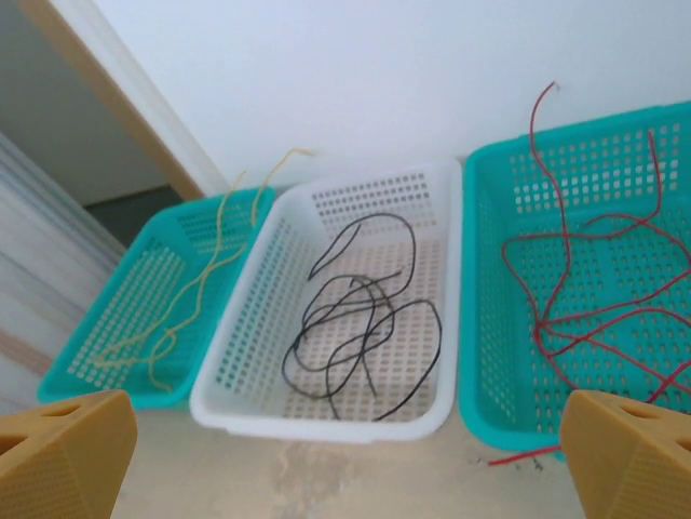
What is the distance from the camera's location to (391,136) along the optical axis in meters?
0.63

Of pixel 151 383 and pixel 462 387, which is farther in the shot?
pixel 151 383

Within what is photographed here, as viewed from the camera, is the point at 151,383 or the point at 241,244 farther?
the point at 241,244

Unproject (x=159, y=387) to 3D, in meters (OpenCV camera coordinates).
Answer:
(-0.261, 0.185, 0.600)

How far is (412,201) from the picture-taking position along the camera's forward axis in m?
0.57

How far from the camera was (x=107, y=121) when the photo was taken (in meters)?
2.73

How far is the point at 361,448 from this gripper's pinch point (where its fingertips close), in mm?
377

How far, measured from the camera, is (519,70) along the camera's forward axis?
51.8 cm

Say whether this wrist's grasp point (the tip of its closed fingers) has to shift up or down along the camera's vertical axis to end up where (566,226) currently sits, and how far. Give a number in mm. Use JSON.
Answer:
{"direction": "up", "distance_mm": 70}

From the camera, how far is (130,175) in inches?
122.07

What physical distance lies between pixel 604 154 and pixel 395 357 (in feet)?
1.06

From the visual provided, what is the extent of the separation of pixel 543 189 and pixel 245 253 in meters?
0.38

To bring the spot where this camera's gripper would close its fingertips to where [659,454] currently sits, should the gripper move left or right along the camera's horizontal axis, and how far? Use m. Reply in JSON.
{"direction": "right", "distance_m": 0.049}

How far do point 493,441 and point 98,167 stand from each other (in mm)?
3464

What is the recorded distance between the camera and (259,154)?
2.352ft

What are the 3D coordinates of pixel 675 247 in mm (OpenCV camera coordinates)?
(344, -10, 436)

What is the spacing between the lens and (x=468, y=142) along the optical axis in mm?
609

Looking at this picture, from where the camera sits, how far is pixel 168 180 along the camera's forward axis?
81.0 centimetres

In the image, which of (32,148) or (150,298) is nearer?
(150,298)

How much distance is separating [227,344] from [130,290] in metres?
0.29

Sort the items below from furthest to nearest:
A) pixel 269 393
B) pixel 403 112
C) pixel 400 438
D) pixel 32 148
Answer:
pixel 32 148, pixel 403 112, pixel 269 393, pixel 400 438

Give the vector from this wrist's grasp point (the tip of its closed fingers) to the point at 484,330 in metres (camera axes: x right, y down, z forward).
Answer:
(0.123, 0.030, 0.277)

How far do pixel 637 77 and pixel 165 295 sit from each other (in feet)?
2.43

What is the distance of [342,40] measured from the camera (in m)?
0.54

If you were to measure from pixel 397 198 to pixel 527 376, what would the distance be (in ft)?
0.90

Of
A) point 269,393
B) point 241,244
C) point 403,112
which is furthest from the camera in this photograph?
point 241,244

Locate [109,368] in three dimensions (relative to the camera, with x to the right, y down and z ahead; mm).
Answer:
(-338, 161, 612)
